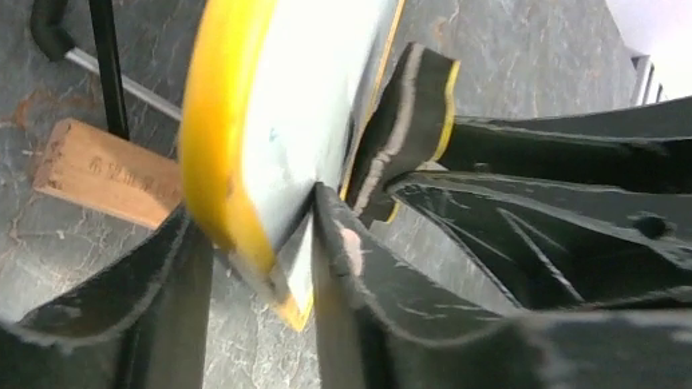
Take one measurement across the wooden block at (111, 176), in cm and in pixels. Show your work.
Physical size: about 2.5 cm
Edges: (99, 210), (126, 140)
Apparent size = sqrt((126 - 99)^2 + (210 - 140)^2) = 75 px
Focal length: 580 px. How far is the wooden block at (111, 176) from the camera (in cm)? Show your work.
Depth = focal length * physical size / apparent size = 580 * 2.5 / 75 = 19.3 cm
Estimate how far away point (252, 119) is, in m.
0.09
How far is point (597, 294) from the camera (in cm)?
19.8
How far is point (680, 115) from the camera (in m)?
0.19
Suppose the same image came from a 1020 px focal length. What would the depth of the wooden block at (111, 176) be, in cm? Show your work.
Depth = focal length * physical size / apparent size = 1020 * 2.5 / 75 = 34.0 cm
